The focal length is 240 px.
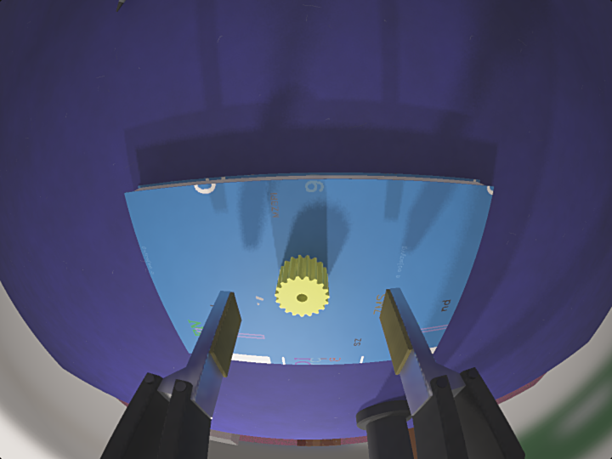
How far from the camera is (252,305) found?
0.509ft

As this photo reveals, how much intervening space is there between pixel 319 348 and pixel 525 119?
0.784 feet

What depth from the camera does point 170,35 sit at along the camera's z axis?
93 mm

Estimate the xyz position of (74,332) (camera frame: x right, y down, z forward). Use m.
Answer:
(-0.413, 0.184, 0.248)

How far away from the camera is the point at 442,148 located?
0.121 metres

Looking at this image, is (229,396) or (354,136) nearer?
(354,136)

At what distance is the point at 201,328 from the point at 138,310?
90 millimetres

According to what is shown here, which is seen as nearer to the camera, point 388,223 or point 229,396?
point 388,223

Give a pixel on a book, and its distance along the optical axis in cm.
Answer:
(325,227), 12.8 cm

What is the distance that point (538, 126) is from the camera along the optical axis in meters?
0.105

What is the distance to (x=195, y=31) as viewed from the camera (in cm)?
9.4

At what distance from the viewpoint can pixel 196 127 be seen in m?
0.121

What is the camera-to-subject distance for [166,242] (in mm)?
136

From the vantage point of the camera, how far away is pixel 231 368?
223 millimetres

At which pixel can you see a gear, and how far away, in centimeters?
(303, 284), 12.0 centimeters

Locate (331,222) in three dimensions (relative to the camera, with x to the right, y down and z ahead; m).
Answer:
(0.013, -0.004, 0.127)

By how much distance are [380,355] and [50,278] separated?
0.435 m

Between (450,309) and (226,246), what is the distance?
170mm

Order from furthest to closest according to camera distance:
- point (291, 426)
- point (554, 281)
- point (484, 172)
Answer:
point (291, 426), point (554, 281), point (484, 172)
